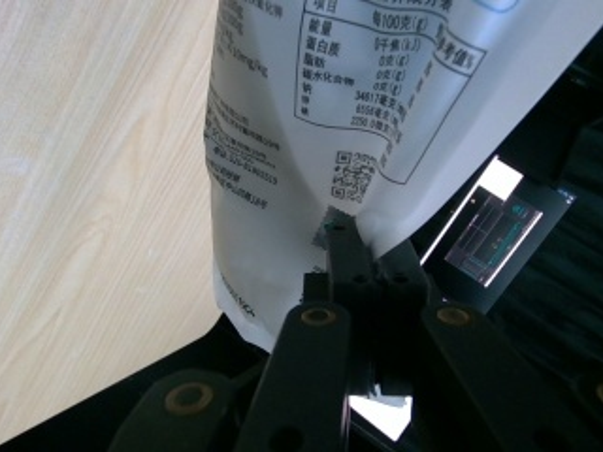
How far into the scene is the surface at [48, 387], counting from the camera? Reply in plain English. -> 35.2 centimetres, roughly.
Tell me how far into the scene the surface at [562, 194] sits, measured from the camera. Reply in plain English. -> Around 145.8 centimetres.
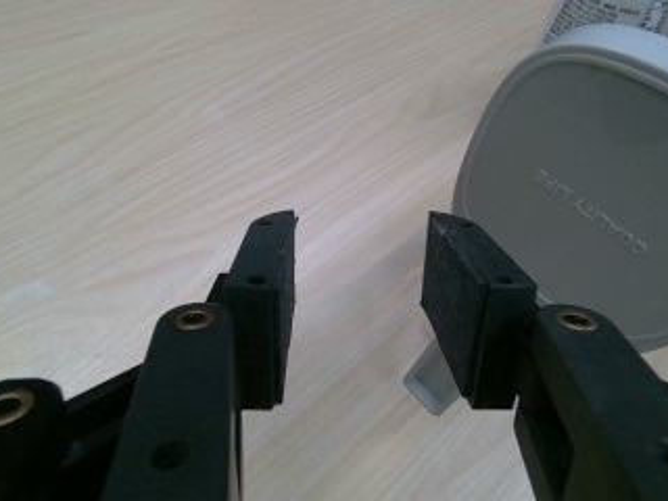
How far into the scene is the surface at [26, 445], counting from the camera? Reply in plain English. -> 5.5 centimetres, roughly.
Tell me how far into the scene the surface at [7, 264] sits, measured from the camera. Reply in plain English. -> Around 24.4 centimetres.
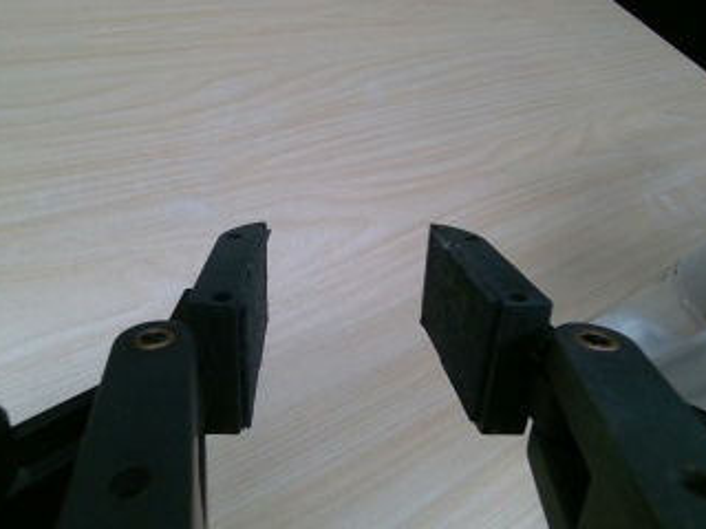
How far into the scene is the surface at [334, 106], counting from the camera? Reply in plain English. -> 31.7 centimetres, roughly.
Tell me how far into the scene the surface at [696, 281] sits, measured from the camera. Reply in plain English. -> Around 19.8 centimetres.
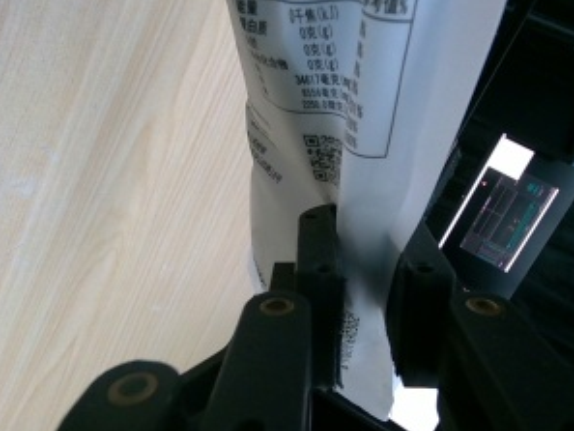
How far into the scene is the surface at [91, 22], counting from the camera? Reply in plain English. -> 18.6 centimetres, roughly.
Tell me how far into the scene the surface at [406, 229] sits, measured from the camera. Reply in plain English. -> Around 8.4 centimetres.
